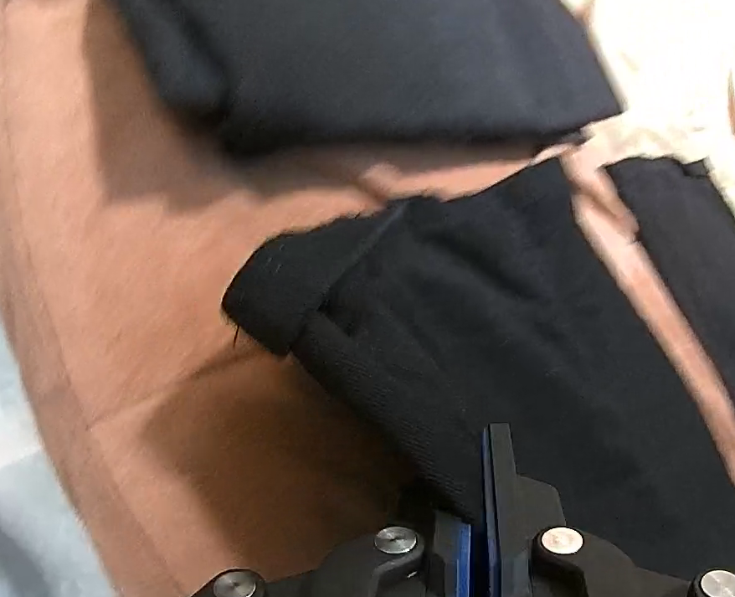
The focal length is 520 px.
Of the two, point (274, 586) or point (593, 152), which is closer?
point (274, 586)

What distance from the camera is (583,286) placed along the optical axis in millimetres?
227

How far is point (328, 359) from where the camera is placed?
0.103 metres

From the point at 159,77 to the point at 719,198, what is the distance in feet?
1.663

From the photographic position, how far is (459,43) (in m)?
0.217

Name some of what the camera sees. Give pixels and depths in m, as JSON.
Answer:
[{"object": "bed", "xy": [115, 242], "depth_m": 0.132}, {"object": "pants", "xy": [551, 326], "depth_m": 0.200}]

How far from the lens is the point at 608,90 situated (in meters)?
0.280

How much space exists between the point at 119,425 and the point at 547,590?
4.07 inches

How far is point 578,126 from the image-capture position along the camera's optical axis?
262 mm

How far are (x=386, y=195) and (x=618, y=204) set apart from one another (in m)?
0.184

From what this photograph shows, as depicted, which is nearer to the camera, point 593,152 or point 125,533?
point 125,533

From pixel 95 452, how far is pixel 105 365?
2.2 cm

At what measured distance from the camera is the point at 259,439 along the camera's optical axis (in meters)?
0.133

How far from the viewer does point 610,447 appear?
18.7 centimetres

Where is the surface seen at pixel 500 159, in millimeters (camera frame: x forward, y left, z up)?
(244, -65, 70)

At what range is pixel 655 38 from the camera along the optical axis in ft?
1.344

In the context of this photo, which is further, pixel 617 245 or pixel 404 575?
pixel 617 245

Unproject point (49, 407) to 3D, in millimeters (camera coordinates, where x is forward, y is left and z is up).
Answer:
(111, 82, -27)
